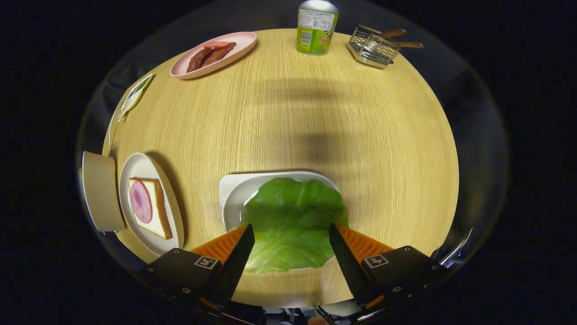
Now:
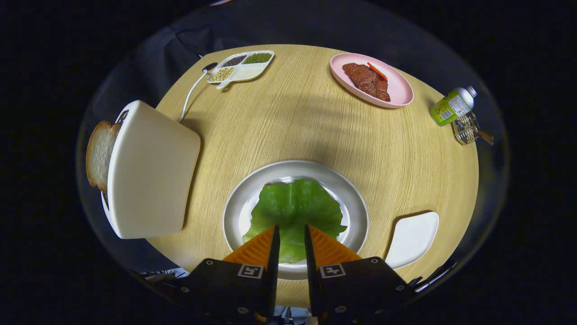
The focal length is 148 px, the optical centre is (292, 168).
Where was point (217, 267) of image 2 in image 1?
on the gripper
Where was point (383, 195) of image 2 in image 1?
[196, 164]
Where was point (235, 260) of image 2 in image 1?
on the gripper
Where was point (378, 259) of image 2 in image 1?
on the gripper
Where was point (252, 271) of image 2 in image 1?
on the gripper
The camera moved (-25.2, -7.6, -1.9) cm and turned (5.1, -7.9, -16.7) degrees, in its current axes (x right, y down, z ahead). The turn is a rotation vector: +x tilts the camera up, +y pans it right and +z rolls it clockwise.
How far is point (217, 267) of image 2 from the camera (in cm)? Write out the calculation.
Match in image 1: it moves with the camera, so can't triangulate
Depth by eye ≈ 6.1 cm
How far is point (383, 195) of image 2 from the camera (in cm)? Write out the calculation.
Match in image 1: (196, 164)
Lens distortion: too large to triangulate
Depth by eye ≈ 20.8 cm
